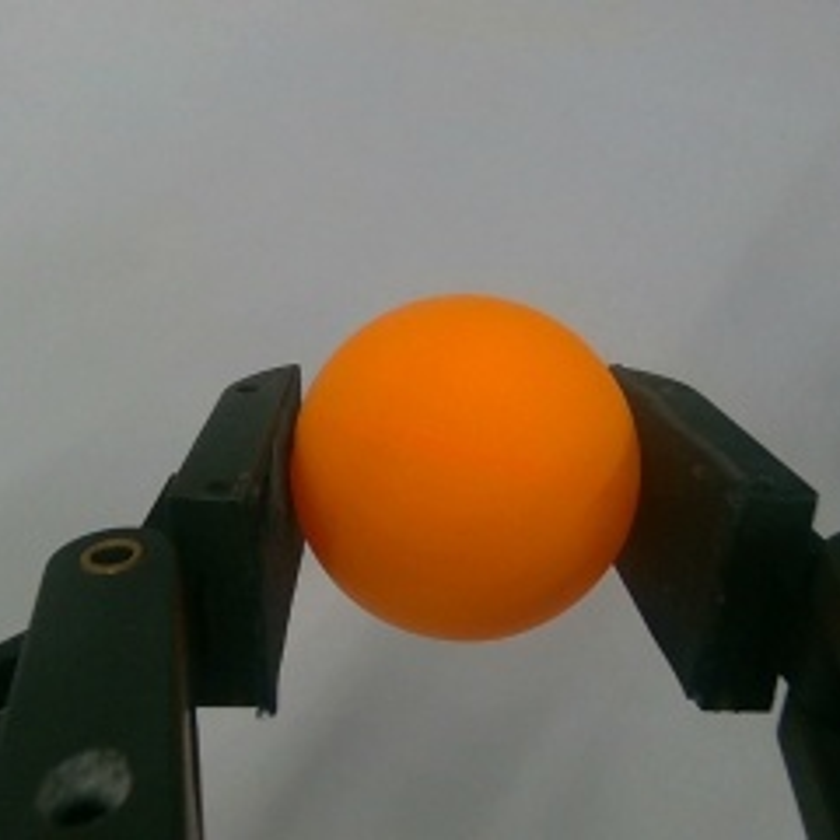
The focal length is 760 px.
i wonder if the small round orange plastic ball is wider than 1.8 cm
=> Yep
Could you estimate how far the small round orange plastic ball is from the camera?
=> 8.3 cm
